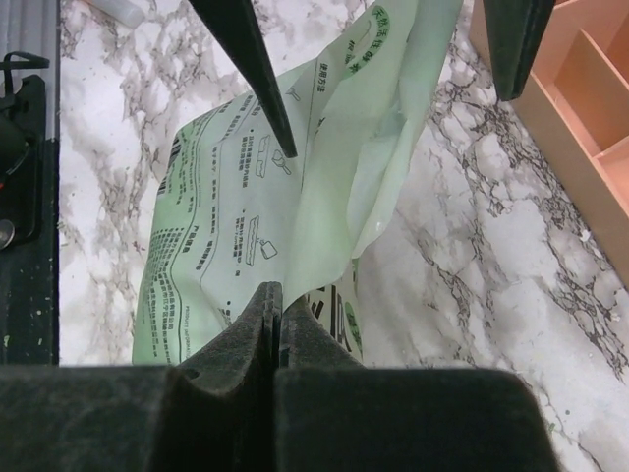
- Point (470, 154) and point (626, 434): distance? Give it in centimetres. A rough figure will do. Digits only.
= 20
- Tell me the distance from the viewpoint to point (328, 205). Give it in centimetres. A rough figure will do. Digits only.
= 13
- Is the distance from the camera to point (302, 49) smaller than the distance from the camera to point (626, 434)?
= no
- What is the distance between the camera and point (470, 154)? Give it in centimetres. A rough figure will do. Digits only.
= 33
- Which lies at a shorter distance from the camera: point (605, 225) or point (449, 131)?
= point (605, 225)
